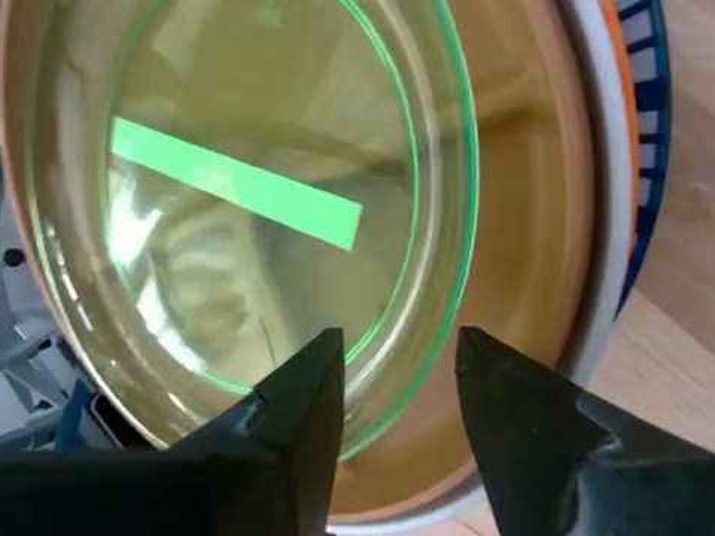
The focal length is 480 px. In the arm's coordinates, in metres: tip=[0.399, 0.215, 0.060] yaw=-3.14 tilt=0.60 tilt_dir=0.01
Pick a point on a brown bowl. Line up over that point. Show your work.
Brown bowl: pixel (517, 224)
Where the gripper would land: (433, 324)
Error right in the picture ≈ 0.018 m
Error up in the picture ≈ 0.029 m
Picture right, in the arm's axes = (cos(yaw), sin(yaw)) = (cos(-3.14), sin(-3.14)) = (-1.000, -0.002)
Picture up, in the arm's axes = (-sin(yaw), cos(yaw)) = (0.002, -1.000)
Move = error right × picture right + error up × picture up = 0.018 × (-1.000, -0.002) + 0.029 × (0.002, -1.000) = (-0.018, -0.029) m
Goal = tip + move = (0.399, 0.215) + (-0.018, -0.029) = (0.381, 0.186) m
Length of the move = √((-0.018)² + (-0.029)²) = 0.034 m
Lined up before the move (within 0.02 m)? 0.034 ≥ 0.02, so no
